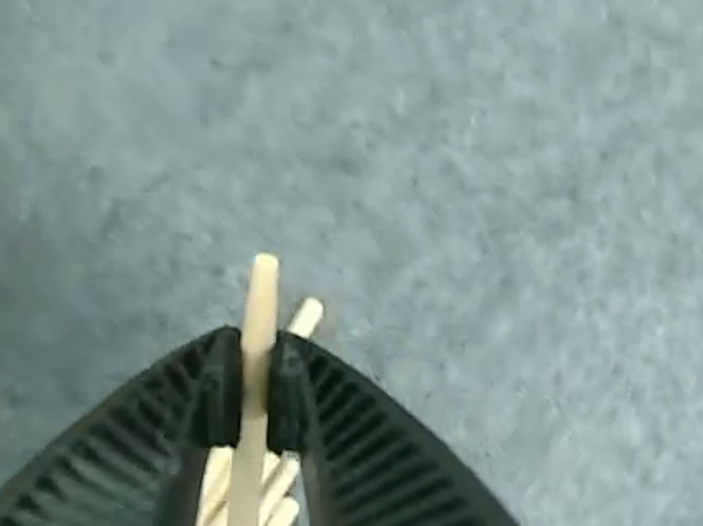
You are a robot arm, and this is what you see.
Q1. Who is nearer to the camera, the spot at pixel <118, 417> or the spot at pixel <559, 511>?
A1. I'd say the spot at pixel <118, 417>.

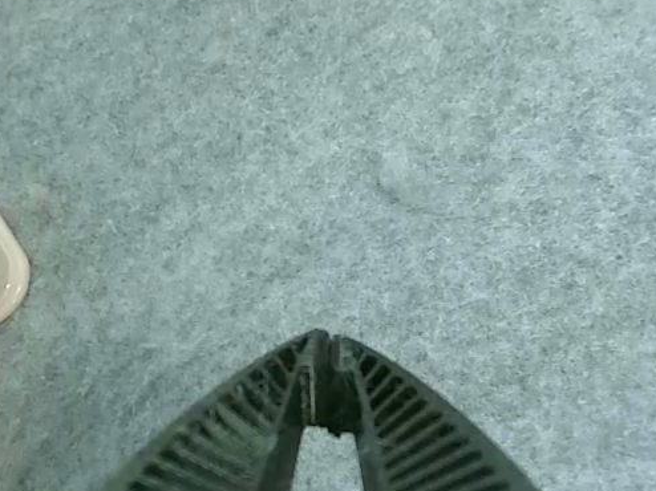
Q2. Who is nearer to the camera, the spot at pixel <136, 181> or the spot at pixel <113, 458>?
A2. I'd say the spot at pixel <113, 458>.

